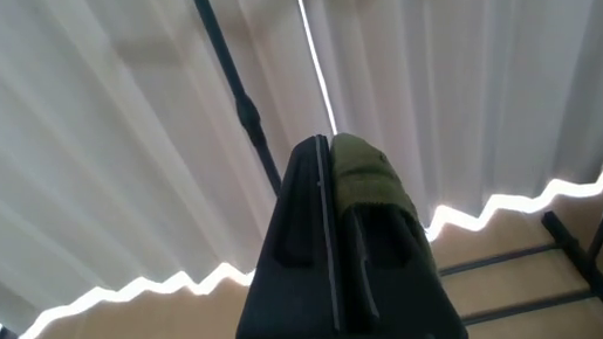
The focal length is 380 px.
Depth to pixel (547, 2), please. Report lengths in cm. Leave out the unit.
=> 81.7
How far is pixel (41, 299) from me, looking through this camera in cm? Leave out the unit.
=> 142.3
Pixel (72, 163) vs pixel (490, 60), which is nearer the lens?
=> pixel (490, 60)
